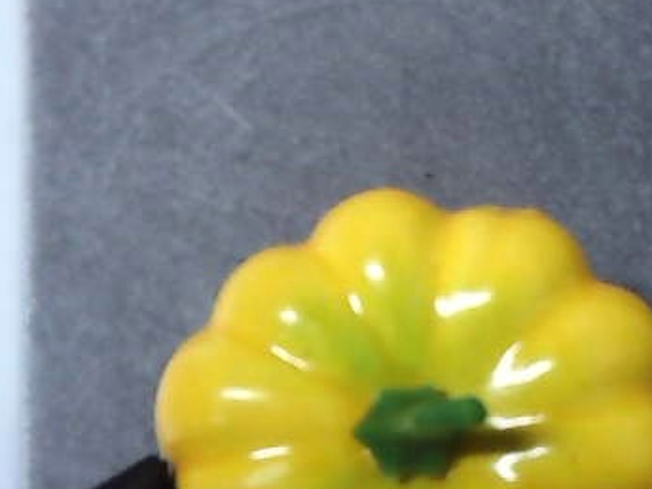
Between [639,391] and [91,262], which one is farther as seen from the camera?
[91,262]

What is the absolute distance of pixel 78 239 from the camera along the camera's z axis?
179 mm

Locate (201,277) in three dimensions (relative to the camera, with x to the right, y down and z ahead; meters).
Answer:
(-0.024, 0.007, 0.173)

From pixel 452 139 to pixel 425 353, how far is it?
2.98 inches

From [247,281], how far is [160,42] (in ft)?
0.29

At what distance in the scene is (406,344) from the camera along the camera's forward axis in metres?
0.11

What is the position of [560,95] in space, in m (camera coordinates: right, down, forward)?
(0.048, -0.031, 0.172)

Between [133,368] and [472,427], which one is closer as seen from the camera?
[472,427]

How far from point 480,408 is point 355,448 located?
1.7 cm

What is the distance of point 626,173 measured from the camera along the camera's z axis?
166 mm

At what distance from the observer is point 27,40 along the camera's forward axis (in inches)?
7.52

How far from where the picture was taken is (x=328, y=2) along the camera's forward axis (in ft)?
0.60

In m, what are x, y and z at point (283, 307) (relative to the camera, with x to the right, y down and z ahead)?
(-0.005, 0.008, 0.112)

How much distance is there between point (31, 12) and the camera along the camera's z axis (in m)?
0.19

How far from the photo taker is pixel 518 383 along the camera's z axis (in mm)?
104

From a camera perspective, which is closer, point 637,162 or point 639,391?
point 639,391

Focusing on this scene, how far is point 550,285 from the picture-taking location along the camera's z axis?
0.356ft

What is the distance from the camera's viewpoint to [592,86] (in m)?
0.17

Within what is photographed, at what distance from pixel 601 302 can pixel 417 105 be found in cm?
7.9

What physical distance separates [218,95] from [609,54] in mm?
81

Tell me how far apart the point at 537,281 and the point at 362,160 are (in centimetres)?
7.2
